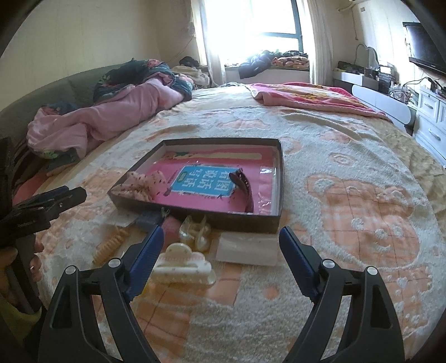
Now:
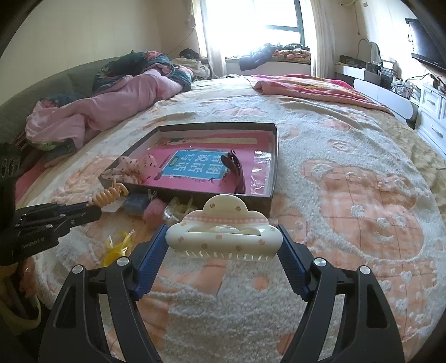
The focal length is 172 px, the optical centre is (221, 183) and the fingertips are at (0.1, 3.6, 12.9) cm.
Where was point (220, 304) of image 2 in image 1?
[236, 313]
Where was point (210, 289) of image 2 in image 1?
[226, 301]
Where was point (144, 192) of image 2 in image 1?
[157, 209]
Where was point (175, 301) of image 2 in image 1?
[195, 312]
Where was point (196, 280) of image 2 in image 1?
[213, 293]
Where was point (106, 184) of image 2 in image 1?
[115, 199]
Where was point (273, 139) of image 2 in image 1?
[277, 155]
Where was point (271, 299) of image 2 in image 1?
[281, 307]
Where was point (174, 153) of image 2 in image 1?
[181, 168]
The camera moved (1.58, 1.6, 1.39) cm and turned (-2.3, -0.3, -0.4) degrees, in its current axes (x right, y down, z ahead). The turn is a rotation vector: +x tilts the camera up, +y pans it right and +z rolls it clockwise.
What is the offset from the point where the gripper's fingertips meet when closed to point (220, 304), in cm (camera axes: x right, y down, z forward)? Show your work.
Same point in image 1: (236, 313)
Lens distortion: too large to triangulate
Depth ≈ 12.2 cm
Right of the camera ≈ -0.1 cm
Down from the camera ≈ 10.5 cm
Offset = (right, down, depth) - fingertips = (-0.1, 10.5, 12.2) - (0.1, 3.6, 12.9) = (-0.2, 6.9, -0.7) cm
If I closed now, would that point be between the fingertips? no
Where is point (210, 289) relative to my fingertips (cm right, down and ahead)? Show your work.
Same point in image 1: (226, 301)
Lens distortion: too large to triangulate
Depth ≈ 13.4 cm
Right of the camera ≈ -1.0 cm
Down from the camera ≈ 9.6 cm
Offset = (right, down, depth) - fingertips = (-1.0, 9.6, 13.4) - (0.1, 3.6, 12.9) = (-1.1, 6.0, 0.5) cm
If I closed now, would that point be between the fingertips? no
